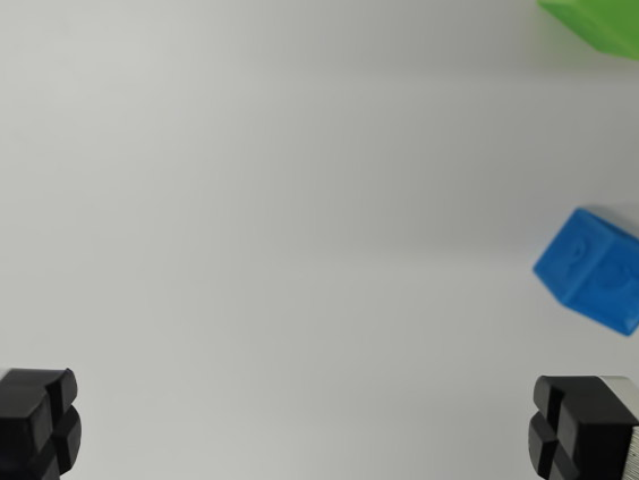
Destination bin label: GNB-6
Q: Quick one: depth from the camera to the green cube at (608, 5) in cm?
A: 30
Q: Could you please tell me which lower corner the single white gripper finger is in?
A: The gripper fingers are actually black, and there is one in each lower corner.
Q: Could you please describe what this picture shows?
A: A plain light grey surface is seen from above, with a blue block and part of a green object at the right side and black gripper fingers at the two lower corners.
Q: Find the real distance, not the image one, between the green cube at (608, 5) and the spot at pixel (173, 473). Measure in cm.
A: 45
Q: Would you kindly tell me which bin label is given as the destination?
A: The destination bin label is GNB-6.
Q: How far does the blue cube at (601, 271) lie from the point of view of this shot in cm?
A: 36
